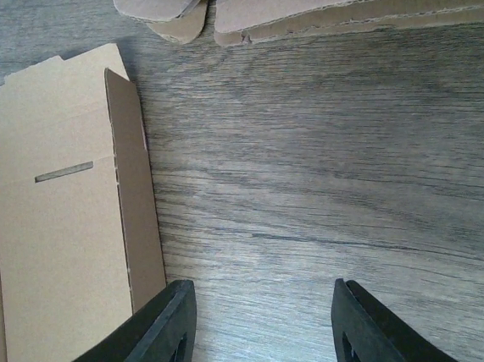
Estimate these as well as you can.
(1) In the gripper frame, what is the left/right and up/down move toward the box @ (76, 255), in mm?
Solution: left by 117 mm / down by 58 mm
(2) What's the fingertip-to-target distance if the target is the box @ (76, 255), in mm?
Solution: 160 mm
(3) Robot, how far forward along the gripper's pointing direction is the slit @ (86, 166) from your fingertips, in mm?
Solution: 118 mm
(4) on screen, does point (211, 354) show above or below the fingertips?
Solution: below
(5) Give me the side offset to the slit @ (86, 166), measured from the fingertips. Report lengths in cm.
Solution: left by 11.2 cm
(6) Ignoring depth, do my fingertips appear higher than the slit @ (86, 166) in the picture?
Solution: no
